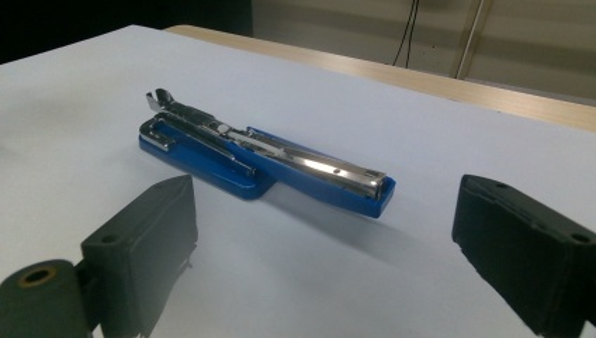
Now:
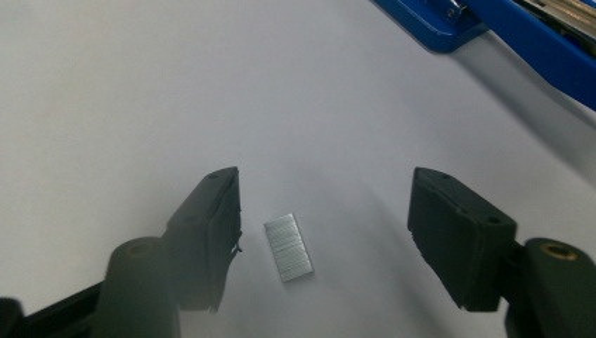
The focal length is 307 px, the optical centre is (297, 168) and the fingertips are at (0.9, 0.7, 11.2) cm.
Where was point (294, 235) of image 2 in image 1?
out of view
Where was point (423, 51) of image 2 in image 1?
[240, 201]
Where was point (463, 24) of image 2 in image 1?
[259, 178]
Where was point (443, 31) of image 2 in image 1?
[247, 185]
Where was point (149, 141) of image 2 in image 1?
out of view
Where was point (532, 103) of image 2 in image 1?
[321, 215]
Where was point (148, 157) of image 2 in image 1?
out of view
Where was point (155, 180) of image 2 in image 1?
out of view
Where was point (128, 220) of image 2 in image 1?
out of view
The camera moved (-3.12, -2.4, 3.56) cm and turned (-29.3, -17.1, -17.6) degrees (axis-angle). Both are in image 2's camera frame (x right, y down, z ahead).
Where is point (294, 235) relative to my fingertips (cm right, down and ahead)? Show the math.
Same point in image 1: out of view, so can't triangulate
Depth ~ 12.7 cm
Right of the camera = (x - centre x) * depth / focal length = (294 - 297) * 12.7 / 307 = -0.1 cm
Down from the camera = (y - centre y) * depth / focal length = (235 - 168) * 12.7 / 307 = 2.8 cm
From the fingertips = (right, down, depth) - fingertips = (-0.1, 2.8, 12.7) - (0.9, 0.7, 11.2) = (-1.0, 2.1, 1.5) cm
If I closed now, would that point be between the fingertips? no
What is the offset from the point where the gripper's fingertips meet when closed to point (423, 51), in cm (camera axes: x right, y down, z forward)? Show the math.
Same point in image 1: (240, 201)
Lens distortion: small
With the camera's turn undone = (240, 201) rotated by (29.3, 17.1, 17.6) degrees = (350, 33)
Parallax in x = 350 - 423 = -73 px
Pixels from centre = 350 - 297 = 53 px
Depth = (focal length * move right - pixels from centre * move ahead) / parallax = (307 * (-3.12) - 53 * 3.56) / (-73) = (-957.84 - 188.68) / (-73) = -1146.52 / (-73) = 15.7 cm
Right of the camera = (x - centre x) * depth / focal length = (423 - 297) * 15.7 / 307 = 6.4 cm
Down from the camera = (y - centre y) * depth / focal length = (51 - 168) * 15.7 / 307 = -6.0 cm
From the fingertips = (right, down, depth) - fingertips = (6.4, -6.0, 15.7) - (0.9, 0.7, 11.2) = (5.5, -6.7, 4.5) cm
If I closed now, would that point be between the fingertips? no
